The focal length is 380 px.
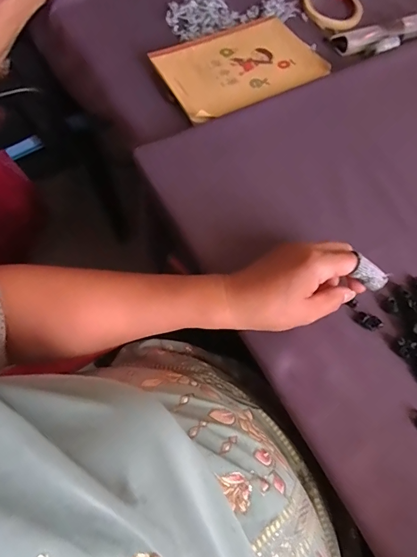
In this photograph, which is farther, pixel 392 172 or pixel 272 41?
pixel 272 41

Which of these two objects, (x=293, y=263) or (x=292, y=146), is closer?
(x=293, y=263)

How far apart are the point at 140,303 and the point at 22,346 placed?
0.315 ft

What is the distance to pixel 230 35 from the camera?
1.809 ft

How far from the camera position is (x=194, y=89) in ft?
1.659

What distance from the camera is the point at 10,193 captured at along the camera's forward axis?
28.21 inches

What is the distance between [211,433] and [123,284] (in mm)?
139

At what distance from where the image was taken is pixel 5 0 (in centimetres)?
50.5

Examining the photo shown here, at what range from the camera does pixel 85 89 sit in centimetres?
54.0

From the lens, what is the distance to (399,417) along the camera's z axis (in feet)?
1.087

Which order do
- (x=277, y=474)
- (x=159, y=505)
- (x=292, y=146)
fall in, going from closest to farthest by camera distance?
(x=159, y=505)
(x=277, y=474)
(x=292, y=146)

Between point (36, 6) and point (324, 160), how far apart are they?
47.8 cm

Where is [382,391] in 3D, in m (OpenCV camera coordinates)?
(0.157, 0.101, 0.340)

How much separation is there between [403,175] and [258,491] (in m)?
0.393

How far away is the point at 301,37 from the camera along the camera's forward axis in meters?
0.568

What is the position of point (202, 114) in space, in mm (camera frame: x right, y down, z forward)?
(-8, -204, 470)

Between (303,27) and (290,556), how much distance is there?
2.190 feet

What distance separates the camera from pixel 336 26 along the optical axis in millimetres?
593

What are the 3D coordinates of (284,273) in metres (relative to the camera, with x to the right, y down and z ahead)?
(0.063, -0.004, 0.312)

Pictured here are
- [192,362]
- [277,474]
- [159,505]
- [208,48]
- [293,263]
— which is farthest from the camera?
[208,48]

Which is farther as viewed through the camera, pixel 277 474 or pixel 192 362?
pixel 192 362

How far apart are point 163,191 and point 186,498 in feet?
0.980

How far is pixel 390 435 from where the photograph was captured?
1.068 ft
